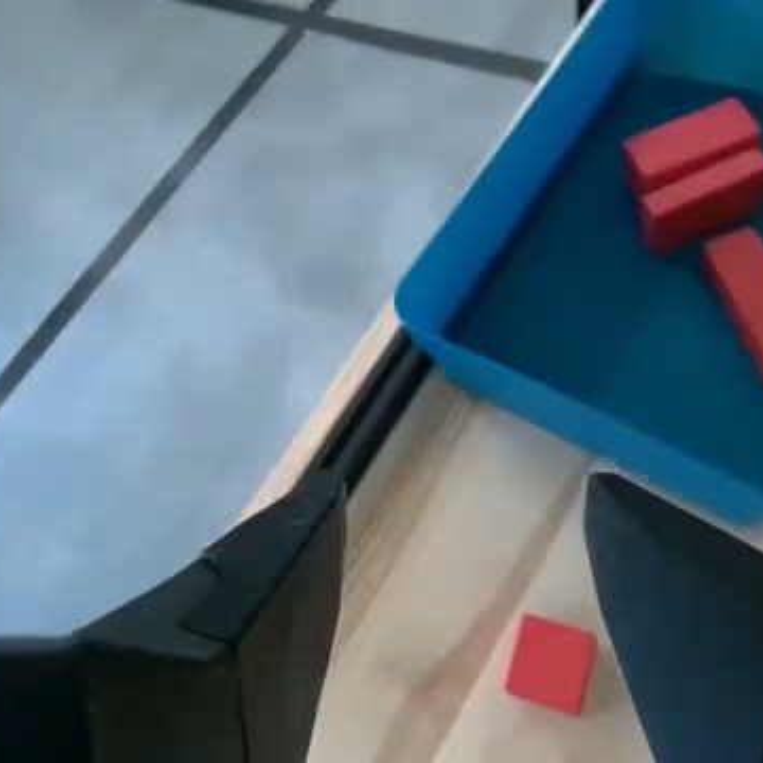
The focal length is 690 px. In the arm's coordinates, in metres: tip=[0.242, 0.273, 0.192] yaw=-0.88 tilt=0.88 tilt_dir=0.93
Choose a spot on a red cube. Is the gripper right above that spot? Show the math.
Red cube: at (554, 647)
Where the gripper would land: (569, 654)
Error right in the image ≈ -0.006 m
Error up in the image ≈ 0.002 m
Image right, in the arm's axes = (cos(yaw), sin(yaw)) = (cos(-0.88), sin(-0.88)) = (0.637, -0.771)
Image up, in the arm's axes = (-sin(yaw), cos(yaw)) = (0.771, 0.637)
Move = error right × image right + error up × image up = -0.006 × (0.637, -0.771) + 0.002 × (0.771, 0.637) = (-0.002, 0.006) m
Target = tip + move = (0.242, 0.273) + (-0.002, 0.006) = (0.240, 0.279) m
Distance to move = √((-0.002)² + 0.006²) = 0.006 m
Lined up (within 0.02 m)? 0.006 < 0.02, so yes
